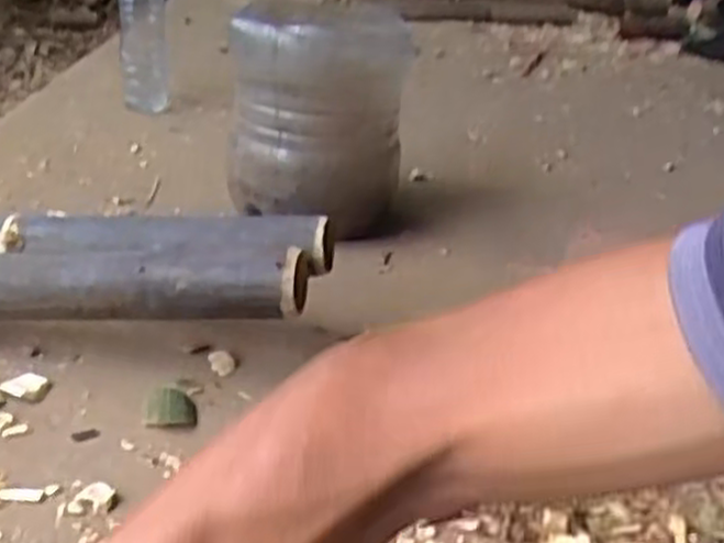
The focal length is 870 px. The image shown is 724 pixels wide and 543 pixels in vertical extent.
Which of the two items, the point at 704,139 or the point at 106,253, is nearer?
the point at 106,253

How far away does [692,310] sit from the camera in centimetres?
22.6

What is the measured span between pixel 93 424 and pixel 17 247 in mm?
219

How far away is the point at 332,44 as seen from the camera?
1059 mm

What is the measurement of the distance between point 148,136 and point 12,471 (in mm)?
888

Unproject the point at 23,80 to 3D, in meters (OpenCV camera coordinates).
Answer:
(-0.990, -0.557, 2.467)

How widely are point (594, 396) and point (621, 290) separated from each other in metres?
0.033

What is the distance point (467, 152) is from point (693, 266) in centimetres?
122.2

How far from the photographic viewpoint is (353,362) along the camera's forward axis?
0.272 metres

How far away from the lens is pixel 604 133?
1.470m

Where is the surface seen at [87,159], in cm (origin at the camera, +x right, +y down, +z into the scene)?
(-43.1, -17.5, 133.6)

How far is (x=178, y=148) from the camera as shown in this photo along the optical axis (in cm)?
142.3

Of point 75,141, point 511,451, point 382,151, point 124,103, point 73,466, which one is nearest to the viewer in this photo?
point 511,451

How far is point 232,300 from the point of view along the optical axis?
2.550 ft

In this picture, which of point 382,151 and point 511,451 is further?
point 382,151

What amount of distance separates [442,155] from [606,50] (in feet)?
1.894

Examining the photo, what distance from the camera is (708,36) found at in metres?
1.829

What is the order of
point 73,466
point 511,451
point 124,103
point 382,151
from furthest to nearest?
point 124,103, point 382,151, point 73,466, point 511,451

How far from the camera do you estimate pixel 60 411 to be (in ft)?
2.630

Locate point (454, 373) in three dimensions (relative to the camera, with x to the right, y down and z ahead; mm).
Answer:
(27, 30, 259)

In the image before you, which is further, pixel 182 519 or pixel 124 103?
pixel 124 103

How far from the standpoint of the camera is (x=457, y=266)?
3.629ft

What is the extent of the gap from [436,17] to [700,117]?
61.0cm
